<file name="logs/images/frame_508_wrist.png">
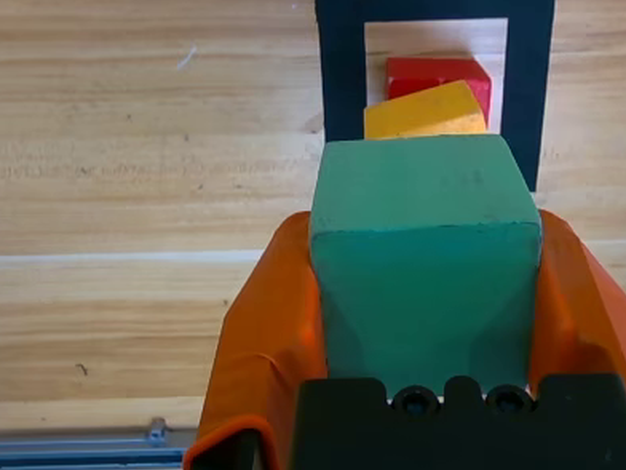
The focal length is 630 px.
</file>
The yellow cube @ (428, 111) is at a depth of 9 inches.
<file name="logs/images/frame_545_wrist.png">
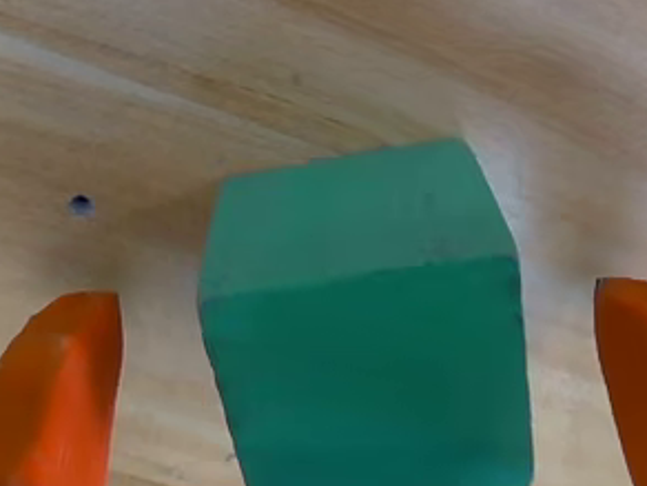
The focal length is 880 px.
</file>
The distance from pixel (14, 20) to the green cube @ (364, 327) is 3 inches.
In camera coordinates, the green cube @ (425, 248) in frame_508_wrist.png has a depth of 4 inches.
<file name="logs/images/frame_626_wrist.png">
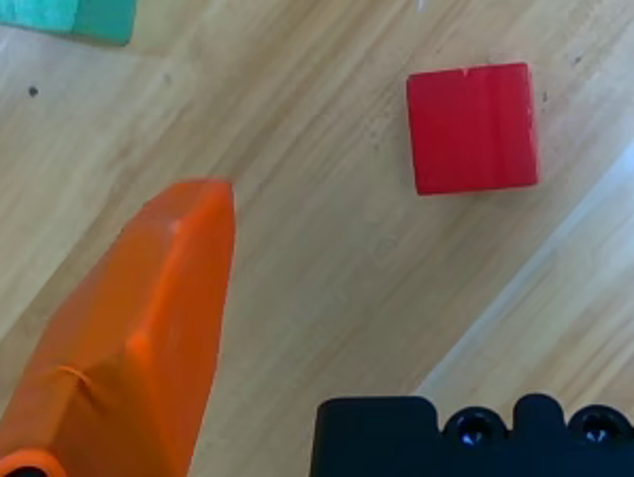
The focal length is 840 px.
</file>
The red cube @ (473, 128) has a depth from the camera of 10 inches.
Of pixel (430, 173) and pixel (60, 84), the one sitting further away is pixel (60, 84).
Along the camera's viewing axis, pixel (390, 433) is 3 inches out.
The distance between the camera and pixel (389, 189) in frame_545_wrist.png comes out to 5 inches.
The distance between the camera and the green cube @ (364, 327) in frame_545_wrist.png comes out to 4 inches.
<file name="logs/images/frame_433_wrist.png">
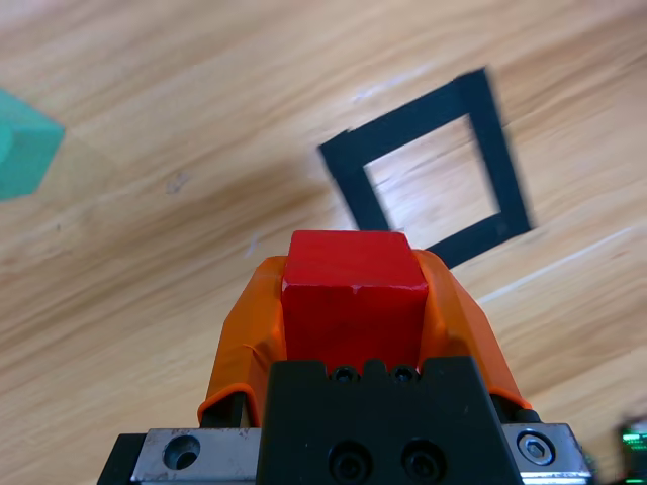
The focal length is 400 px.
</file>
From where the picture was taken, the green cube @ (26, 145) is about 7 inches away.
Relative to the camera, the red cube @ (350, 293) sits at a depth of 4 inches.
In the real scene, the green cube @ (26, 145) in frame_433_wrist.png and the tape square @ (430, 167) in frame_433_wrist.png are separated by 8 inches, point to point.
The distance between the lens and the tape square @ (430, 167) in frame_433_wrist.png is 9 inches.
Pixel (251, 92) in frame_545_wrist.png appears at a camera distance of 5 inches.
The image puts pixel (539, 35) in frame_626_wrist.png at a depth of 12 inches.
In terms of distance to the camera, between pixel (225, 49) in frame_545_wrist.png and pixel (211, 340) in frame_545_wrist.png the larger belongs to pixel (225, 49) in frame_545_wrist.png.
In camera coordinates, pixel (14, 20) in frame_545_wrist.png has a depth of 5 inches.
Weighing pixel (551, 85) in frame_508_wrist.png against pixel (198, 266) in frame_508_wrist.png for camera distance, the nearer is pixel (551, 85) in frame_508_wrist.png.
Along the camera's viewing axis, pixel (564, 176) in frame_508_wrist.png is 11 inches out.
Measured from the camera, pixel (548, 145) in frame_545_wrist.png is 6 inches away.
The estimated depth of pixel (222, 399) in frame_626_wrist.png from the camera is 14 inches.
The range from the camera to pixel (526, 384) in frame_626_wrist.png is 12 inches.
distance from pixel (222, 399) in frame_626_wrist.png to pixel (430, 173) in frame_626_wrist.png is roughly 5 inches
